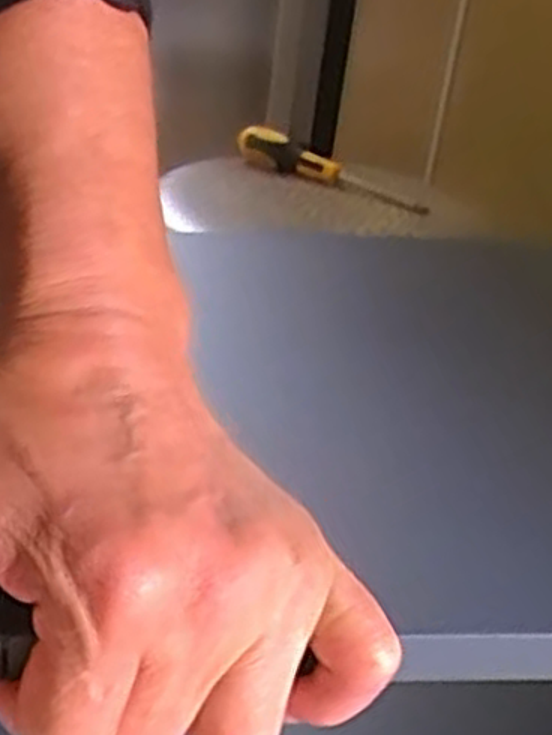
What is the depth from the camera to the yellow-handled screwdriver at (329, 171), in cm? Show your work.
Opposite edges: (236, 138), (427, 206)
Actual span across the line of sight ~ 18.4 cm
Apparent span = sqrt((427 - 236)**2 + (206 - 138)**2) = 203 px
Focal length ~ 1000 px
Distance = focal length * actual span / apparent span = 1000 * 18.4 / 203 = 90.6 cm
